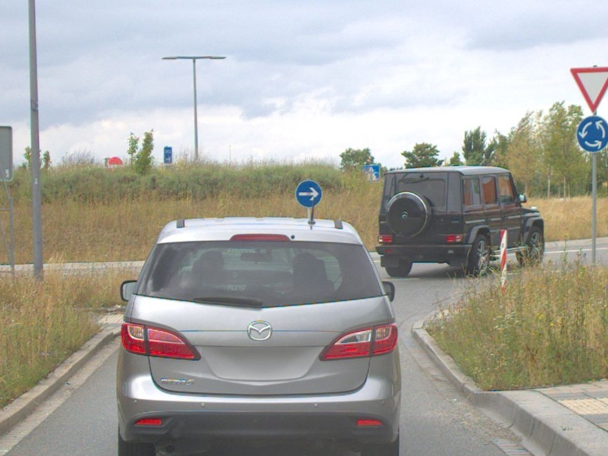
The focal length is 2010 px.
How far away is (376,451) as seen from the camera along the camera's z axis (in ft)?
38.5

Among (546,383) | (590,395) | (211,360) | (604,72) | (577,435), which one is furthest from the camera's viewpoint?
(604,72)

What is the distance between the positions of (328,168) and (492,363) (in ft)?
112

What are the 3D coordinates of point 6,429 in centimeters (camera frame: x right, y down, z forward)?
(-213, 143, 1434)

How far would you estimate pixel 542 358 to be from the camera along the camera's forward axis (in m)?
19.0

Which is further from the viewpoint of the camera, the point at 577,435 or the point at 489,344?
the point at 489,344

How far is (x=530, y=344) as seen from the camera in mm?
19097

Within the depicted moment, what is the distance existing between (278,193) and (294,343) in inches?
1501

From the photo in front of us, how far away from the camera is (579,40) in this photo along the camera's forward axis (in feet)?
105

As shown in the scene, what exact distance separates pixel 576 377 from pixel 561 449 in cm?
414

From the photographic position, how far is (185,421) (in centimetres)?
1155

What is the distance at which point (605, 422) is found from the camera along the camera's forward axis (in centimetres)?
1399

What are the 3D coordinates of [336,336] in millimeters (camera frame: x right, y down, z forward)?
(192, 626, 11636)

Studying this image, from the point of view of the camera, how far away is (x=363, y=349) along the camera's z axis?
458 inches

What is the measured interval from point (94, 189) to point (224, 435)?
37.9 metres

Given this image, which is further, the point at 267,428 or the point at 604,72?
the point at 604,72

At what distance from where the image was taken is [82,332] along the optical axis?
21127 mm

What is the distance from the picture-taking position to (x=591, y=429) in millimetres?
13600

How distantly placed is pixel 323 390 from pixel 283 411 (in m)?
0.29

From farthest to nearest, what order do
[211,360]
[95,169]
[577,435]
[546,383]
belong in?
[95,169] > [546,383] > [577,435] > [211,360]

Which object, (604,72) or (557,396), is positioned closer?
(557,396)

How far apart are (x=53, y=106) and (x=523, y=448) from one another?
18080 millimetres

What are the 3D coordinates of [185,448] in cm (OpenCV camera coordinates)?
(-69, 128, 1167)
